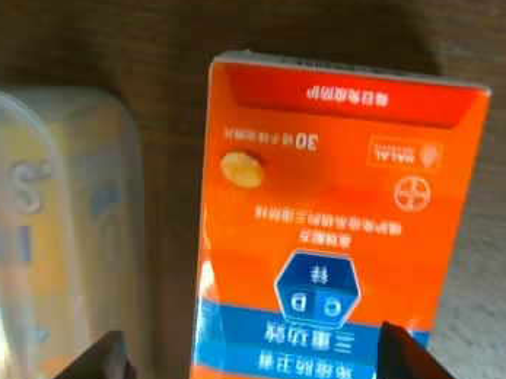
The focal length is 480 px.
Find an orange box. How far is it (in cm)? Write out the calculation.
Location: (343, 140)
Opposite edges: (200, 248), (446, 266)
Apparent size = √((446 - 200)² + (266 - 248)²) = 247 px
Actual size ≈ 6.5 cm
Distance = focal length · actual size / apparent size = 480 · 6.5 / 247 = 12.6 cm
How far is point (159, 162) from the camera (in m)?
0.166
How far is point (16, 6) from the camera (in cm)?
15.7
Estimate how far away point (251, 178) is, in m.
0.123
